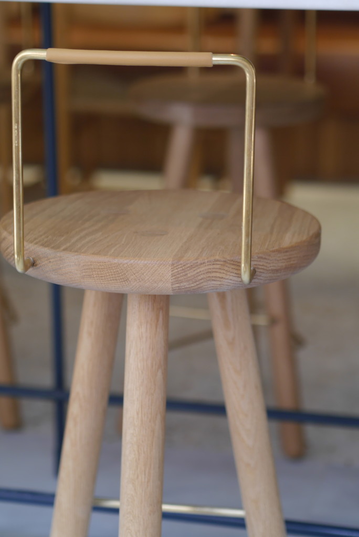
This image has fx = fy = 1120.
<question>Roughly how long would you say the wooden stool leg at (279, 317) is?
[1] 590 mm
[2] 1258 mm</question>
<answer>1</answer>
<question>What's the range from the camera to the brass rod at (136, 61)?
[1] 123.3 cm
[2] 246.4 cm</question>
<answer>1</answer>
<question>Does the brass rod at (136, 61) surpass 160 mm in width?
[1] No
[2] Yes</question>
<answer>2</answer>
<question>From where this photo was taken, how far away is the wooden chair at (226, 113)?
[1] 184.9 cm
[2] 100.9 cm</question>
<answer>1</answer>
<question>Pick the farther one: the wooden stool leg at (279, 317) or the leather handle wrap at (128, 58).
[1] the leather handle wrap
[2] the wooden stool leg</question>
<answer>2</answer>
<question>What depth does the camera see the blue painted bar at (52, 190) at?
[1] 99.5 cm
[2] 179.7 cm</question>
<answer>2</answer>
